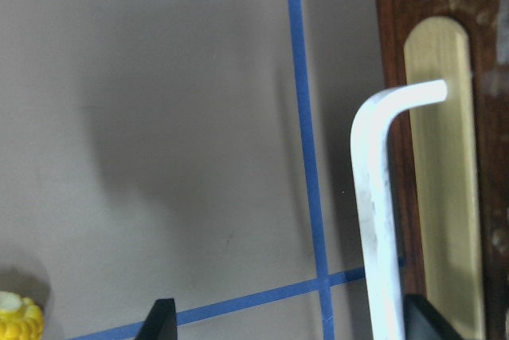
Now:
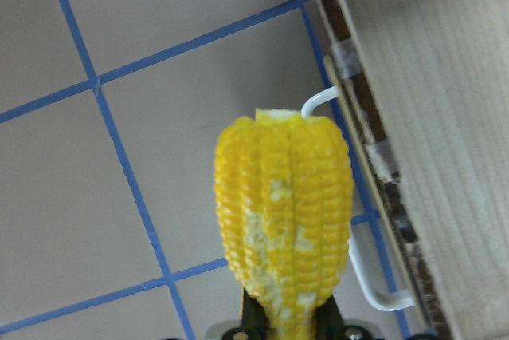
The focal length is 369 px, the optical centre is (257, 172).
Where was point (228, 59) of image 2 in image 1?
[164, 8]
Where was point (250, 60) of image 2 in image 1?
[200, 21]
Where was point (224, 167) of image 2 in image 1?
moved
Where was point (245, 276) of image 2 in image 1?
moved
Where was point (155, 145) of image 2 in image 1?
out of view
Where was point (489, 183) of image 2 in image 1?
out of view
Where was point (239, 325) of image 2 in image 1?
on the gripper
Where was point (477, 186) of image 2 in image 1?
out of view
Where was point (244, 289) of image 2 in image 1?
moved
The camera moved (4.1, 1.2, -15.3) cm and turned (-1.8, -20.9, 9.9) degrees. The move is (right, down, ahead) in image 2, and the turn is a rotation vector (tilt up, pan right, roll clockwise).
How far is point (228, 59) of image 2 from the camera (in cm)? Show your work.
In image 1: (164, 8)
Lens distortion: small
With the camera's turn undone = (164, 8) rotated by (1.8, 20.9, -9.9) degrees = (273, 7)
Disparity in y = 7 - 59 = -52 px
Pixels from centre = 7 - 172 = -165 px
Depth = (focal length · move down - pixels from centre · move ahead) / disparity = (369 · 1.2 - (-165) · (-15.3)) / (-52) = (442.8 - 2524.5) / (-52) = -2081.7 / (-52) = 40.0 cm
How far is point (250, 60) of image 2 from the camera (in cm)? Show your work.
In image 1: (200, 21)
Lens distortion: small
With the camera's turn undone = (200, 21) rotated by (1.8, 20.9, -9.9) degrees = (309, 8)
Disparity in x = 309 - 250 = 59 px
Pixels from centre = 309 - 257 = 52 px
Depth = (focal length · move right - pixels from centre · move ahead) / disparity = (369 · 4.1 - 52 · (-15.3)) / 59 = (1512.9 - (-795.6)) / 59 = 2308.5 / 59 = 39.1 cm
